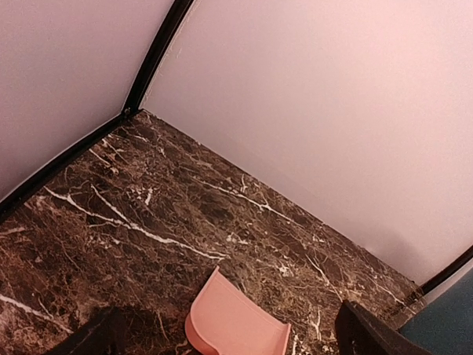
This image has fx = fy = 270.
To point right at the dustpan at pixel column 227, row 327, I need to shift 0.000 m to the left and 0.211 m down.
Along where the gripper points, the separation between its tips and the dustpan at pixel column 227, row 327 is 0.144 m.
